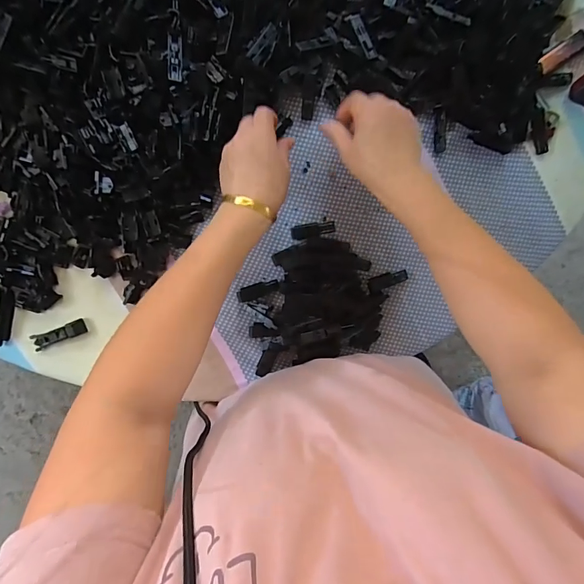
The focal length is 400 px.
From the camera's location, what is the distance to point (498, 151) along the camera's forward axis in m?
0.472

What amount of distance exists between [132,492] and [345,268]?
11.99 inches

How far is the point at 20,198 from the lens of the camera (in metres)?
0.445

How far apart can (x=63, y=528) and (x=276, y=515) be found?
0.105 m

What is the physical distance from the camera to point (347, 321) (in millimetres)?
466

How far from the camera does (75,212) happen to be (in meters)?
0.447

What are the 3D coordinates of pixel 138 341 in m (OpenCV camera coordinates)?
(-0.113, 0.037, 0.291)

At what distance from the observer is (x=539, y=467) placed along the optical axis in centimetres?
20.8

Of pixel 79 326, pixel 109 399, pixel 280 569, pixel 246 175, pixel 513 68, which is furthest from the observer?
pixel 79 326

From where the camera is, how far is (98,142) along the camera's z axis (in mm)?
424

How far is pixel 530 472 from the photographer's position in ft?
0.675

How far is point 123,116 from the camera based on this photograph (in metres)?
0.417

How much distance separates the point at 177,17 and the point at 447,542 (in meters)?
0.483

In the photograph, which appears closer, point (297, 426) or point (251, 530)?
point (251, 530)

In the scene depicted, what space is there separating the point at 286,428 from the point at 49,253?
0.367m

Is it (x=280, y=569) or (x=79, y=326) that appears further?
(x=79, y=326)

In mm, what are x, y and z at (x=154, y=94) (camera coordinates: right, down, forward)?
(-140, -202, 405)

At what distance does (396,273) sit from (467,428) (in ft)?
0.859

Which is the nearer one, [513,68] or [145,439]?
[145,439]

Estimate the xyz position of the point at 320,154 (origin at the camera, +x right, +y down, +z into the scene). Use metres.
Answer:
(0.033, -0.162, 0.468)

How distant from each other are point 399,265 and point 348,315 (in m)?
0.090

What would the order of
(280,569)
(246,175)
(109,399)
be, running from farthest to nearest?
(246,175), (109,399), (280,569)

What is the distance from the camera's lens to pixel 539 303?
31.0 centimetres
